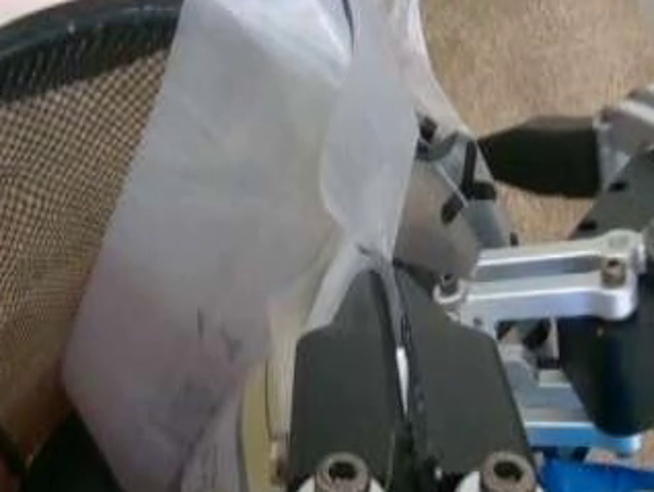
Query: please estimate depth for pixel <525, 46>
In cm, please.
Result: 64.2 centimeters.
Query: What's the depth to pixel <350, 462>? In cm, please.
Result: 9.0 centimeters.
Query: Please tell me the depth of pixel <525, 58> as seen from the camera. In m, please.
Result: 0.637 meters.
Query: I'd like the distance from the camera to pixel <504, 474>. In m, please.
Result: 0.089 meters.
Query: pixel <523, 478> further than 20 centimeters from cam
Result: No.
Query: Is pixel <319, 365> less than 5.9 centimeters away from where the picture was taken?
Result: No.
